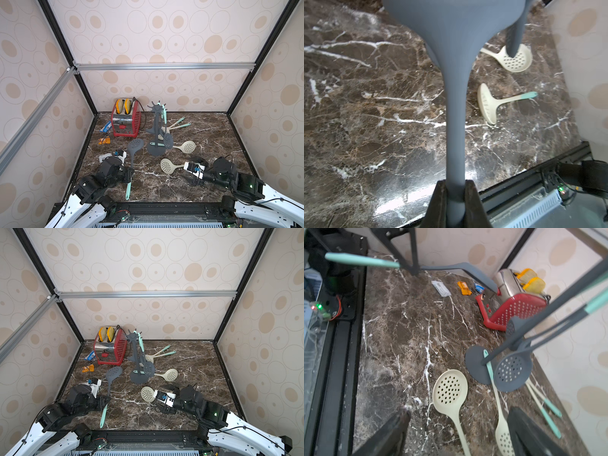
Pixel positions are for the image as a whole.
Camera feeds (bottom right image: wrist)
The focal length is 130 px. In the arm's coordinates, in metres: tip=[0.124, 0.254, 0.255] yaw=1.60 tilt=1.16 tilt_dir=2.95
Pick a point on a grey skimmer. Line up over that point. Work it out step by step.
Grey skimmer: at (473, 273)
Where the gripper would land: (408, 433)
Error right in the image ≈ 0.030 m
Error up in the image ≈ 0.232 m
Image right, in the arm's axes = (cos(yaw), sin(yaw)) = (cos(1.60), sin(1.60)) = (-0.029, 1.000)
Image up, in the arm's axes = (-sin(yaw), cos(yaw)) = (-1.000, -0.029)
Move = error right · image right + error up · image up = 0.030 · (-0.029, 1.000) + 0.232 · (-1.000, -0.029) = (-0.233, 0.023) m
New position = tip + move = (0.124, 0.254) + (-0.233, 0.023) = (-0.109, 0.277) m
Length of the move = √((-0.233)² + 0.023²) = 0.234 m
Lined up before moving (within 0.02 m)? 0.234 ≥ 0.02, so no
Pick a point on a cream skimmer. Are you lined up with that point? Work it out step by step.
Cream skimmer: at (449, 388)
Where the gripper would land: (408, 433)
Error right in the image ≈ 0.079 m
Error up in the image ≈ 0.093 m
Image right, in the arm's axes = (cos(yaw), sin(yaw)) = (cos(1.60), sin(1.60)) = (-0.029, 1.000)
Image up, in the arm's axes = (-sin(yaw), cos(yaw)) = (-1.000, -0.029)
Move = error right · image right + error up · image up = 0.079 · (-0.029, 1.000) + 0.093 · (-1.000, -0.029) = (-0.095, 0.076) m
New position = tip + move = (0.124, 0.254) + (-0.095, 0.076) = (0.029, 0.330) m
Length of the move = √((-0.095)² + 0.076²) = 0.122 m
Lined up (within 0.02 m)? 0.122 ≥ 0.02, so no
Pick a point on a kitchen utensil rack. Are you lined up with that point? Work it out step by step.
Kitchen utensil rack: at (534, 323)
Where the gripper would land: (408, 433)
Error right in the image ≈ 0.193 m
Error up in the image ≈ 0.187 m
Image right, in the arm's axes = (cos(yaw), sin(yaw)) = (cos(1.60), sin(1.60)) = (-0.029, 1.000)
Image up, in the arm's axes = (-sin(yaw), cos(yaw)) = (-1.000, -0.029)
Move = error right · image right + error up · image up = 0.193 · (-0.029, 1.000) + 0.187 · (-1.000, -0.029) = (-0.193, 0.188) m
New position = tip + move = (0.124, 0.254) + (-0.193, 0.188) = (-0.069, 0.442) m
Length of the move = √((-0.193)² + 0.188²) = 0.269 m
Lined up (within 0.02 m)? 0.269 ≥ 0.02, so no
